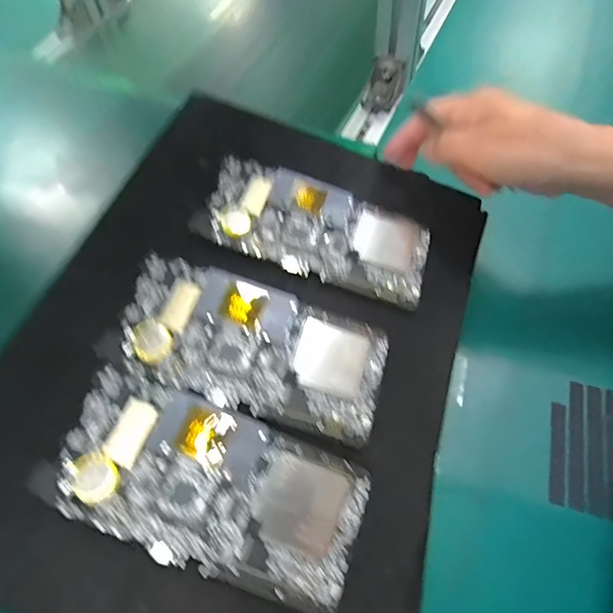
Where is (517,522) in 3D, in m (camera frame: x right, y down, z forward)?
(0.136, 0.139, 0.290)

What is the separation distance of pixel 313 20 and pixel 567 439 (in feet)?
3.628

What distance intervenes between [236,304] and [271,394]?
58 millimetres

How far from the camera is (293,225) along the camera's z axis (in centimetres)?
30.8

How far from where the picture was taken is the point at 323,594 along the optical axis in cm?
21.9

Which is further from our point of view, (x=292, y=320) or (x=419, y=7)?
(x=419, y=7)

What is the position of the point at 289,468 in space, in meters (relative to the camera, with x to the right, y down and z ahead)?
(-0.009, 0.086, 0.239)

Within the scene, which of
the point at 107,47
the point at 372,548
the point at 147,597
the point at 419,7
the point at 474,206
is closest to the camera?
the point at 147,597

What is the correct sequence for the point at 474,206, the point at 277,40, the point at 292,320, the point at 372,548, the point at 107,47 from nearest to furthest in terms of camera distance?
1. the point at 372,548
2. the point at 292,320
3. the point at 474,206
4. the point at 107,47
5. the point at 277,40

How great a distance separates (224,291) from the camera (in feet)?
0.890

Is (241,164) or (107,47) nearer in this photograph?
(241,164)

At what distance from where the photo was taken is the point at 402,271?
0.306 meters

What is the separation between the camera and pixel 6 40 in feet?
1.855

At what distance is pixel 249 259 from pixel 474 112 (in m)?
0.173

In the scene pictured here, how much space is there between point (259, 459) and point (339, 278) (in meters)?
0.123

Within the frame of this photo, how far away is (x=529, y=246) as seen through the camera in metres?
0.413

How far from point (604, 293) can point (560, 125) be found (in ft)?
0.577

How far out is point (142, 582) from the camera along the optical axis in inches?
8.33

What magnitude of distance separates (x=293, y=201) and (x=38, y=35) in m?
0.504

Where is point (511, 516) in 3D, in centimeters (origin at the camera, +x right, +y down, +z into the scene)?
(13.3, 13.6, 29.2)

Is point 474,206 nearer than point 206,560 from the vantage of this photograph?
No

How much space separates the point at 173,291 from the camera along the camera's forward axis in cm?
27.0

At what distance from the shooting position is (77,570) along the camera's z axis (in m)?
0.209
